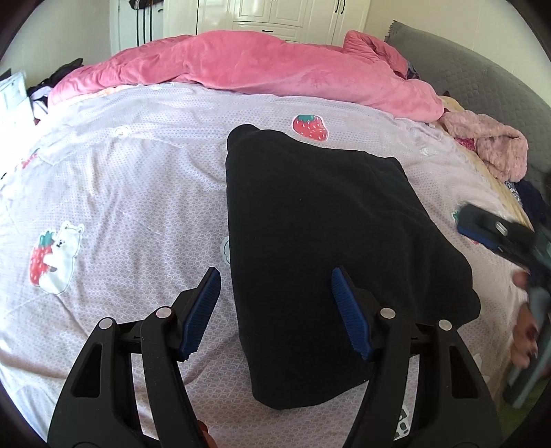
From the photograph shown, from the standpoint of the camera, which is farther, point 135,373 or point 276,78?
point 276,78

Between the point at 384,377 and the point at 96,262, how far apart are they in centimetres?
22.4

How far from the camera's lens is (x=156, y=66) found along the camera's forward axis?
0.396m

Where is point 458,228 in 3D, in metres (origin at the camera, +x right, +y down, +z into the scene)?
(0.281, 0.014, 0.236)

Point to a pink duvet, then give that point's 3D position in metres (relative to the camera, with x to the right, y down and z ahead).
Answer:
(276, 69), at (0.001, -0.306, 0.354)

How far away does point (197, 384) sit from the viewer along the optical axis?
10.4 centimetres

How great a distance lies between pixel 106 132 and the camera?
25.2cm

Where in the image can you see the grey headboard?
(482, 75)

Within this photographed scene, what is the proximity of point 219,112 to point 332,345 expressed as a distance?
35.3 centimetres

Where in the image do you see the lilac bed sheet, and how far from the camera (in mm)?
[121,190], 197 mm

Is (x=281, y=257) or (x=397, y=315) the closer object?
(x=397, y=315)

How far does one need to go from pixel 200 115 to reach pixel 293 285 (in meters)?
0.310

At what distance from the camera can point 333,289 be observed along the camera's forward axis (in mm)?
116

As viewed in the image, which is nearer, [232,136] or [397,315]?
[397,315]

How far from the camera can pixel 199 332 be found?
0.078 m

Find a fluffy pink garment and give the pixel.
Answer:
[492,148]

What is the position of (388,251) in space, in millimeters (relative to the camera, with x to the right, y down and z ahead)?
(85, 23, 143)

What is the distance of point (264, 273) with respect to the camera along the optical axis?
0.125m

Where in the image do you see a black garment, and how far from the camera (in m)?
(327, 213), 0.152 m

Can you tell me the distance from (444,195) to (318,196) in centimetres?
28.7

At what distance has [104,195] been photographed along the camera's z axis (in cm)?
18.8

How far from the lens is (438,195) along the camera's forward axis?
274 mm
